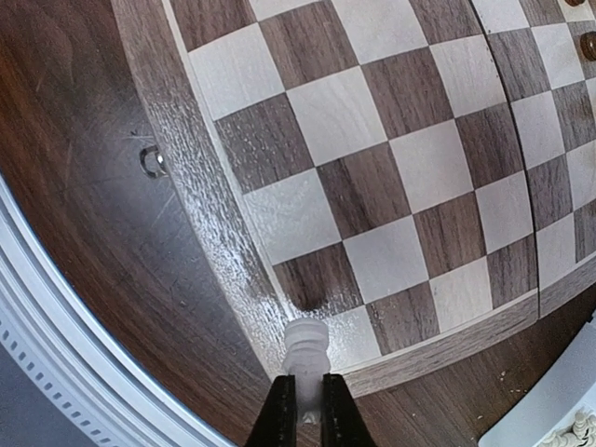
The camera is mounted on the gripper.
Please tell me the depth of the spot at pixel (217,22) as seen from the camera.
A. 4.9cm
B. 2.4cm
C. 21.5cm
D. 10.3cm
D. 10.3cm
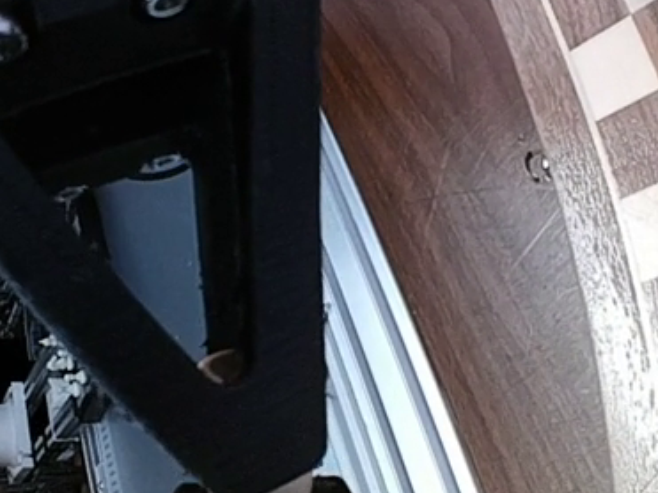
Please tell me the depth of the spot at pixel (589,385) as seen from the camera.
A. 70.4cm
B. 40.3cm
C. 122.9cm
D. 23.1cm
D. 23.1cm
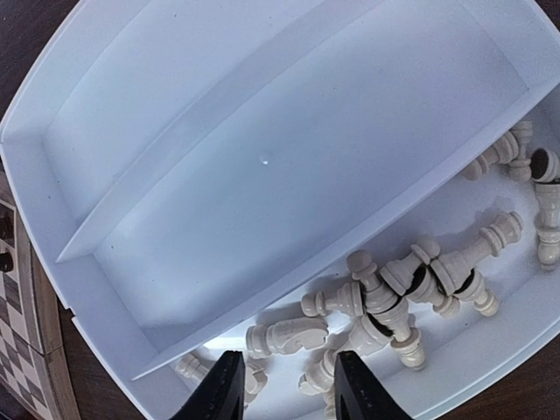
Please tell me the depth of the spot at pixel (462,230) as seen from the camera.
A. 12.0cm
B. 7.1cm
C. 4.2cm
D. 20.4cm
A. 12.0cm
